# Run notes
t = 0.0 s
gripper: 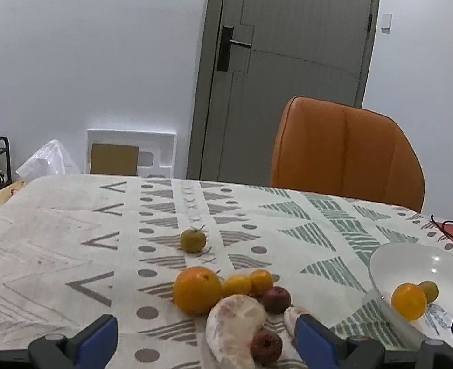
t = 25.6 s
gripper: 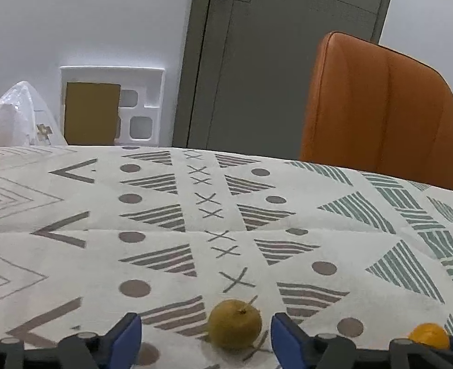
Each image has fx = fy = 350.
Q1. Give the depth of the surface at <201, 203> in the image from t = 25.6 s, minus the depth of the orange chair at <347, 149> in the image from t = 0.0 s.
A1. -0.61 m

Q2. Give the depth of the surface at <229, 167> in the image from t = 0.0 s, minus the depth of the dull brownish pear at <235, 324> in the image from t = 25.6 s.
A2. 1.65 m

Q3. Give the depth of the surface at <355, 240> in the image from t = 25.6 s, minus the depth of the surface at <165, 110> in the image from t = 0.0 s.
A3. -1.42 m

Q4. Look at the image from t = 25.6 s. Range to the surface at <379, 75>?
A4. 0.62 m

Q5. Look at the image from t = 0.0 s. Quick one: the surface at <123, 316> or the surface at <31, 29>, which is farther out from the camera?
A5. the surface at <31, 29>

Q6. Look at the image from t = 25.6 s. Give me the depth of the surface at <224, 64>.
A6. 1.46 m

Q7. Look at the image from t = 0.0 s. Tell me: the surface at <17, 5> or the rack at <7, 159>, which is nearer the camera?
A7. the surface at <17, 5>

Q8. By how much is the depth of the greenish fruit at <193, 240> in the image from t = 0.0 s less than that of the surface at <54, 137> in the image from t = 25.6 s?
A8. 0.93 m

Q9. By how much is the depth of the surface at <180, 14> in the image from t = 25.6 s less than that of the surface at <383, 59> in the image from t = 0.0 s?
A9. 0.25 m

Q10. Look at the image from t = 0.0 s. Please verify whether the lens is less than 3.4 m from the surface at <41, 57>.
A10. yes

